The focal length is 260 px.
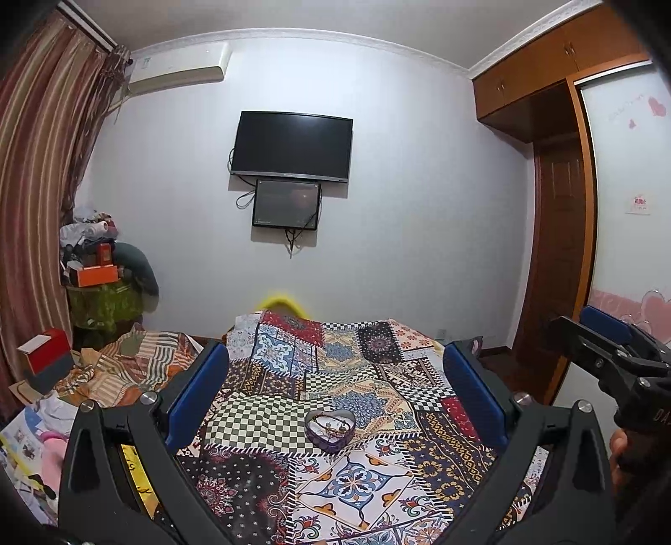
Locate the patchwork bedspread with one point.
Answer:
(357, 495)

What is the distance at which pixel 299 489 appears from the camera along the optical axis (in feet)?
0.946

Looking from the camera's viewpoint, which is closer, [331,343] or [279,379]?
[279,379]

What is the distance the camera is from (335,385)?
0.643 meters

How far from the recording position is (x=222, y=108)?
136.7 cm

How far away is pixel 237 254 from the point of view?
60.76 inches

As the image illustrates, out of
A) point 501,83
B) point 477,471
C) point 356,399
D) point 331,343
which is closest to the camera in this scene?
point 477,471

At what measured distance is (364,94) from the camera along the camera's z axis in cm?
149.1

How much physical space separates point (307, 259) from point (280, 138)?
2.577ft

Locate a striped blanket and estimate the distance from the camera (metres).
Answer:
[126,369], 0.699 metres

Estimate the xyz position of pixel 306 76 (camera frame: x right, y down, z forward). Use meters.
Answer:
(-0.210, -1.339, 1.412)

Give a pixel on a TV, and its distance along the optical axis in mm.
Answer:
(292, 147), 1423 mm

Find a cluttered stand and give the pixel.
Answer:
(101, 294)

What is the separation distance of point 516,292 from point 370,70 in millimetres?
2228

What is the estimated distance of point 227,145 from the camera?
142.0cm

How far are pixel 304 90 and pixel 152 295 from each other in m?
1.760

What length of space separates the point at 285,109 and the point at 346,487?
6.013ft

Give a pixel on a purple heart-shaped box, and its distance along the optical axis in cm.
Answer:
[330,431], 42.3 cm

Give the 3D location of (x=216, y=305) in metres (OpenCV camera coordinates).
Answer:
(-0.794, 0.235, 1.568)

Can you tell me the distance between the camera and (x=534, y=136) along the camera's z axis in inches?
60.34

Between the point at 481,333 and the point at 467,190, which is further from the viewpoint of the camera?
the point at 481,333

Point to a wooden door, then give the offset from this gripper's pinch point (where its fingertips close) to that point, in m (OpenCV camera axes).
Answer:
(554, 260), offset (1.744, -0.113, 1.392)

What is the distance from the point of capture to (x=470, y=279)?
1.829m
